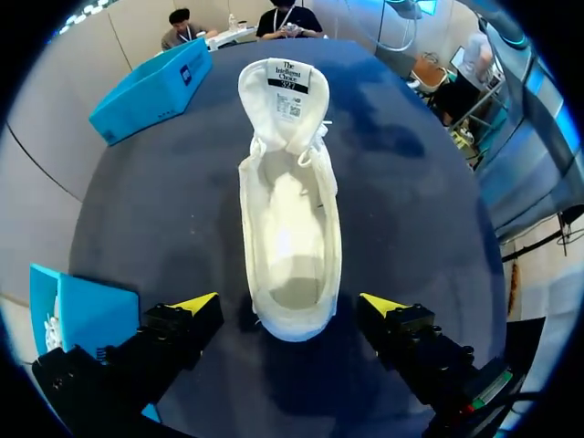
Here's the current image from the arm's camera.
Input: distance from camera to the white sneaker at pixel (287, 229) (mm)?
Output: 222
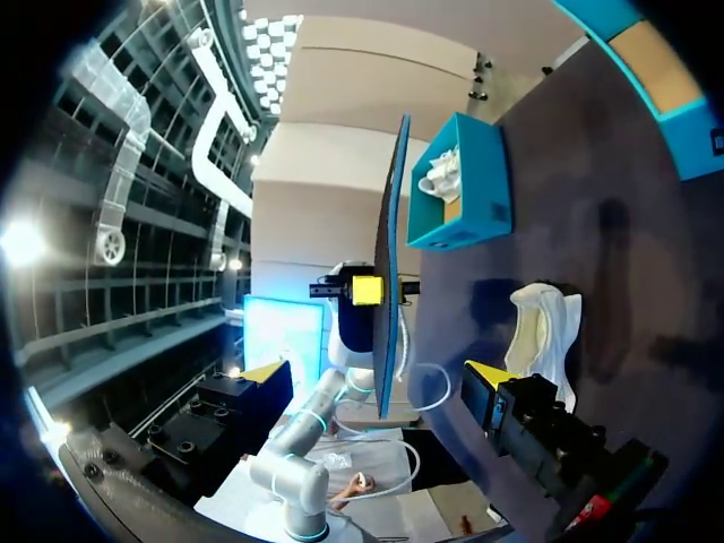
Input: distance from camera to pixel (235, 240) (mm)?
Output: 5950
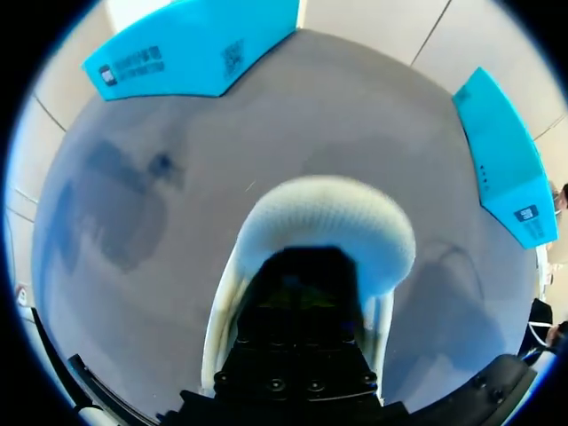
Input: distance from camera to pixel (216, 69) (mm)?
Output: 145
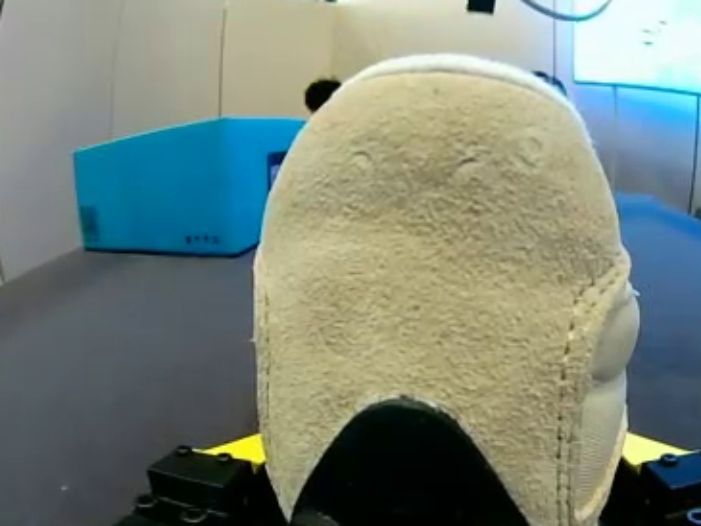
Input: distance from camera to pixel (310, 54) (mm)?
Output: 2447
